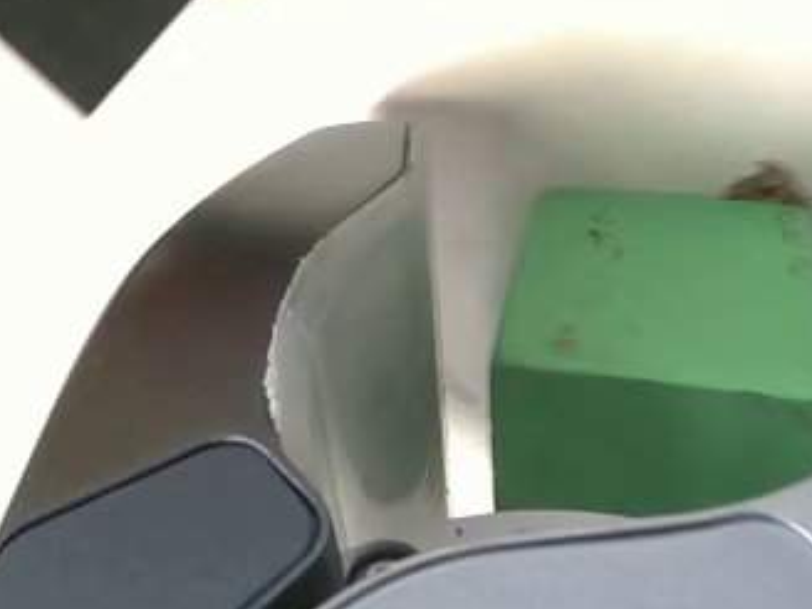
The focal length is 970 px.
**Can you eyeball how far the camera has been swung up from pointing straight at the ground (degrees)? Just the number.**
41

